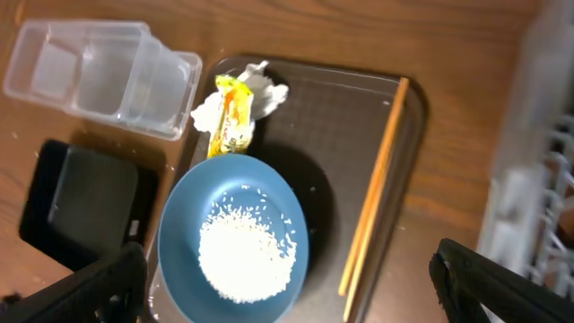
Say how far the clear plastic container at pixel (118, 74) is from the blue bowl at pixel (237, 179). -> Roughly 0.346 metres in a straight line.
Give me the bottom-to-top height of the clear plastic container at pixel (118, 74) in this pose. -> Its top is 0.103 metres up.
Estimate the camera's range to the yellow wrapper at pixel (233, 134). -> Somewhere near 0.380 metres.
